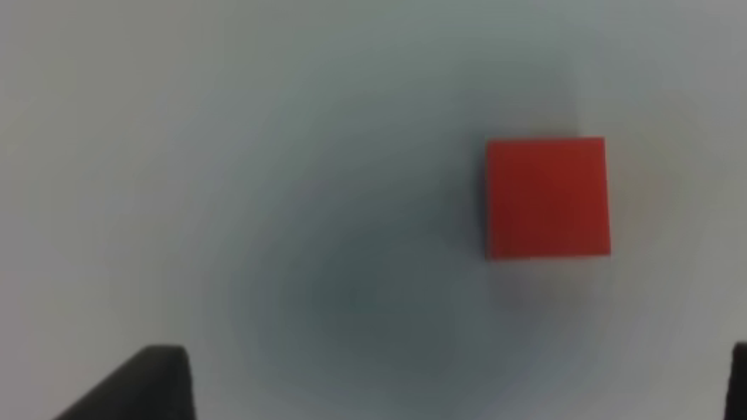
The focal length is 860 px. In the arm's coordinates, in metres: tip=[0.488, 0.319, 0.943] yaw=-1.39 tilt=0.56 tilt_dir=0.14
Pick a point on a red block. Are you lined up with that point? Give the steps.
Red block: pixel (547, 207)
Going straight down, the gripper lands at: (439, 326)
Error right in the picture ≈ 0.036 m
Error up in the picture ≈ 0.040 m
Picture right, in the arm's axes = (cos(yaw), sin(yaw)) = (cos(-1.39), sin(-1.39)) = (0.180, -0.984)
Picture up, in the arm's axes = (-sin(yaw), cos(yaw)) = (0.984, 0.180)
Move = error right × picture right + error up × picture up = 0.036 × (0.180, -0.984) + 0.040 × (0.984, 0.180) = (0.046, -0.028) m
Goal = tip + move = (0.488, 0.319) + (0.046, -0.028) = (0.534, 0.291) m
Distance to move = √(0.046² + (-0.028)²) = 0.054 m
Lined up (within 0.02 m)? 0.054 ≥ 0.02, so no
